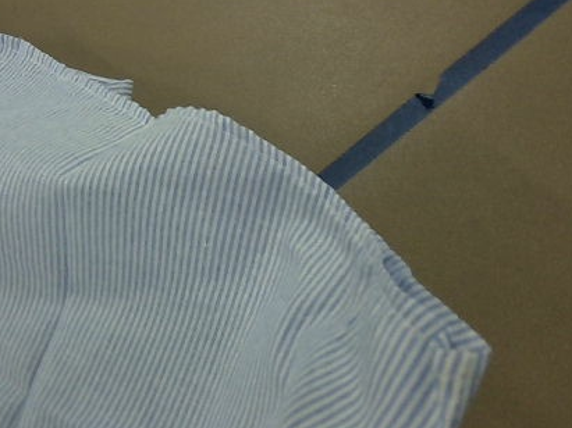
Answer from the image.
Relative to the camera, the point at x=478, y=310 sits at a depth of 8.4 in.
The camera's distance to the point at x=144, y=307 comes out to 8.8 in.
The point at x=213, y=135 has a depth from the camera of 8.1 in.
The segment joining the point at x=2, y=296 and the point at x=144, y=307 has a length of 2.4 in.
